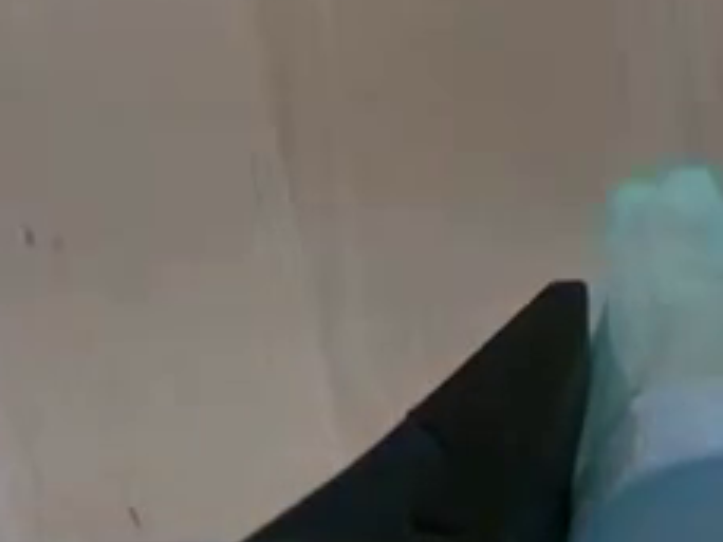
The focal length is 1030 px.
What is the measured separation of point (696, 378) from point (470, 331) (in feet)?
0.24

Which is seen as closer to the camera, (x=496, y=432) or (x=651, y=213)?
(x=496, y=432)

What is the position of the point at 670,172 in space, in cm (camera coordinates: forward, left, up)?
(13.7, -4.3, 1.3)

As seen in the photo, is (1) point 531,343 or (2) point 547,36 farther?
(2) point 547,36

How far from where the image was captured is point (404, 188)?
146mm

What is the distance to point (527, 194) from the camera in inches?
5.61

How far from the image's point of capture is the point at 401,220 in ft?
0.49

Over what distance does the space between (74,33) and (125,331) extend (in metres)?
0.04

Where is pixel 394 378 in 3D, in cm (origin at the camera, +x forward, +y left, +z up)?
(15.8, -0.6, -1.6)

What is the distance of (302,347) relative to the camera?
15.9 centimetres

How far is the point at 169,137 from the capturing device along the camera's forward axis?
15.0cm

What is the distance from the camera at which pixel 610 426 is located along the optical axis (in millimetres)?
80

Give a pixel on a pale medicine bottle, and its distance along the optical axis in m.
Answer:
(699, 426), 0.071 m

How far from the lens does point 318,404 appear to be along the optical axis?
16.3 centimetres

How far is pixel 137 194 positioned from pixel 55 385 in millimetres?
34

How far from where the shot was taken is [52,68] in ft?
0.49

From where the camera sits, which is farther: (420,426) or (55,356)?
(55,356)

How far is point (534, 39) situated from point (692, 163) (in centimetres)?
2.8
